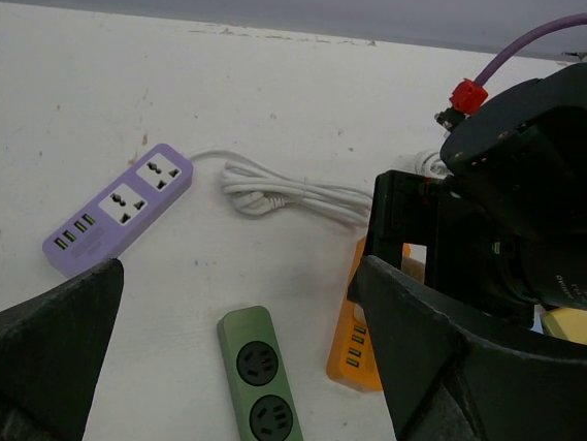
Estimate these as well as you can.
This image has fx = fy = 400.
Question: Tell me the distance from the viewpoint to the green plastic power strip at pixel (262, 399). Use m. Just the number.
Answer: 0.331

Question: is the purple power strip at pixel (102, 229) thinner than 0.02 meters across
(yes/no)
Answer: No.

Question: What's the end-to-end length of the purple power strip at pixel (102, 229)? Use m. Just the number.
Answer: 0.159

